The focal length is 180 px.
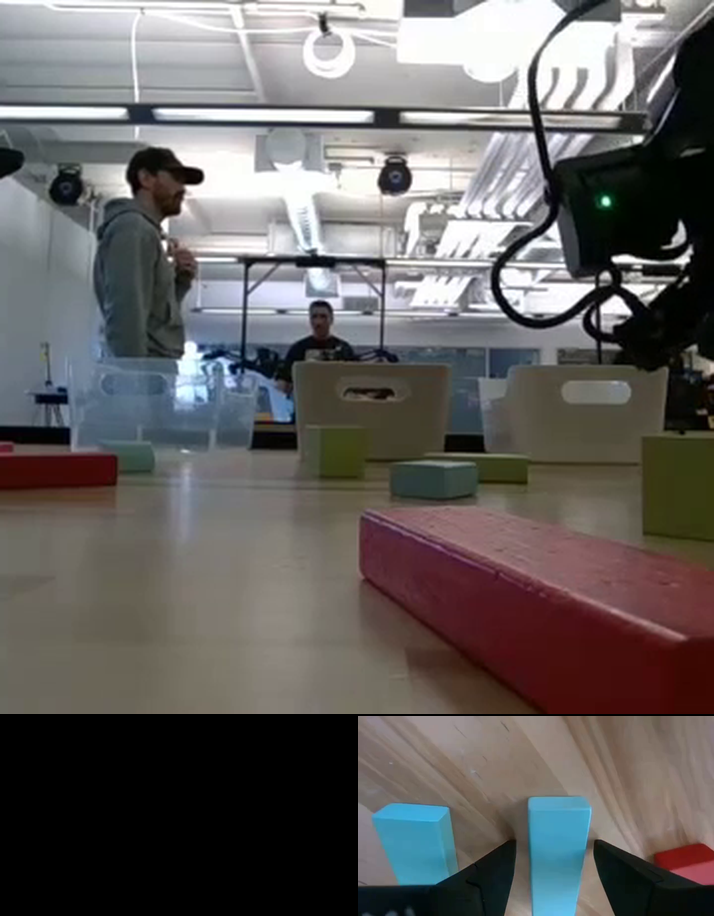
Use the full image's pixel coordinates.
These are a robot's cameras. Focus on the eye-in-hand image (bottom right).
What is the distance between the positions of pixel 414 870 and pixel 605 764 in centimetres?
11.6

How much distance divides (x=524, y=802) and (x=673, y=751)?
7.9 cm

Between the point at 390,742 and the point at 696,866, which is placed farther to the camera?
the point at 696,866

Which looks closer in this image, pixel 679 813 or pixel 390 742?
pixel 390 742

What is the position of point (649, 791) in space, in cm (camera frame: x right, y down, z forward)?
(6.1, -1.4, 9.9)

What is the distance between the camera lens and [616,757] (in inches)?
3.51

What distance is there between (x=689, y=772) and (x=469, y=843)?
0.424 feet

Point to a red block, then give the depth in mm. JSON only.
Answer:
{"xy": [686, 862], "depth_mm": 107}

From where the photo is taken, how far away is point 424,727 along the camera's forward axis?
7.8cm

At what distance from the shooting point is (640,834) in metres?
0.114

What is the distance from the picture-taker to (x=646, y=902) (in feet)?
0.200

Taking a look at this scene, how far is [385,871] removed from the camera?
118 mm

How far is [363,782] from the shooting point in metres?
0.089

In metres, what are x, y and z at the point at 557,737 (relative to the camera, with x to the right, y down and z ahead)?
(0.009, -0.037, 0.083)

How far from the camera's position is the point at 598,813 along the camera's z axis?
0.104 metres

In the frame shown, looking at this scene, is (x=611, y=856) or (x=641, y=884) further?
(x=611, y=856)

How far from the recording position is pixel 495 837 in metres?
0.109
